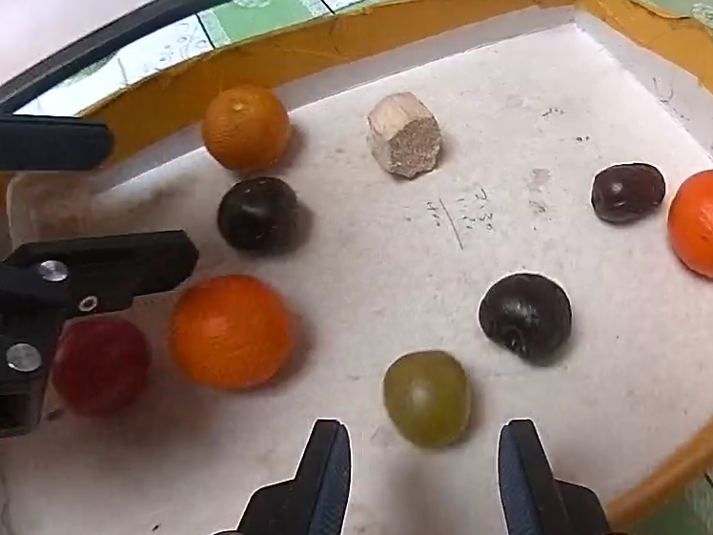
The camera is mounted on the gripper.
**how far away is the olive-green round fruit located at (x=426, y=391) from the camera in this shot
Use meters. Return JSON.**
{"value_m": 0.148}

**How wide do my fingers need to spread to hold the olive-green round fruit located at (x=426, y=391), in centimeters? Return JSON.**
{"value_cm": 2.3}

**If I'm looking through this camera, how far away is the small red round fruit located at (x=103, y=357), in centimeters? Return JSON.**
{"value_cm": 15.1}

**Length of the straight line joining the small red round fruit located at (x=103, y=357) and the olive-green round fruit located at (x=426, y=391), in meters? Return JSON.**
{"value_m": 0.093}

